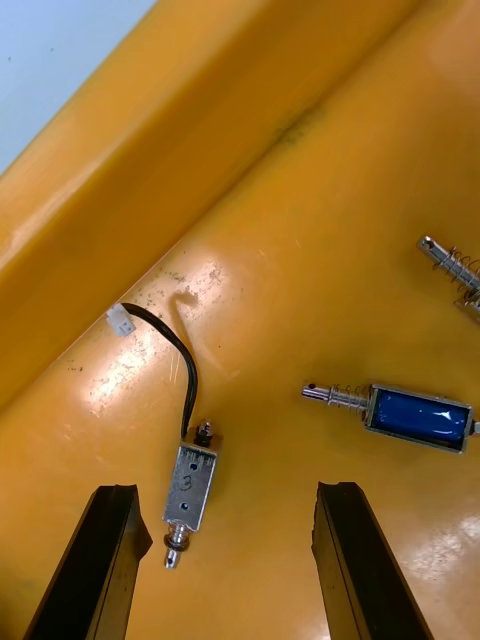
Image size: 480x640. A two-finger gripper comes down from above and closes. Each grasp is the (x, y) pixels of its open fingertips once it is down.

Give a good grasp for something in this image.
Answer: [[144, 485], [237, 513]]

